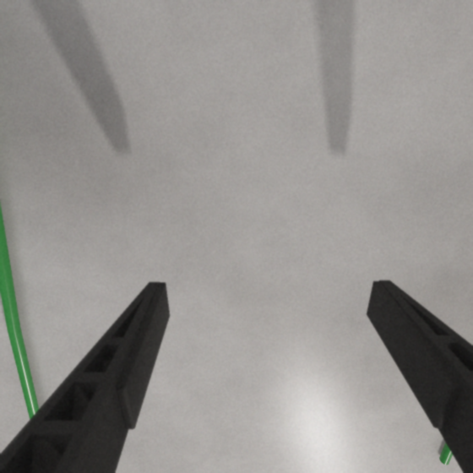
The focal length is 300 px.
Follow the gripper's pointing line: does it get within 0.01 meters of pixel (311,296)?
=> No
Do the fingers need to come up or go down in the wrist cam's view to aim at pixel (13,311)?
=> down
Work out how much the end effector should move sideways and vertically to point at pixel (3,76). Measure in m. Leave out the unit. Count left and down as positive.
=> (0.088, -0.069)
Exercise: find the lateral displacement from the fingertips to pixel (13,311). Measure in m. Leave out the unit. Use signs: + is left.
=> 0.112
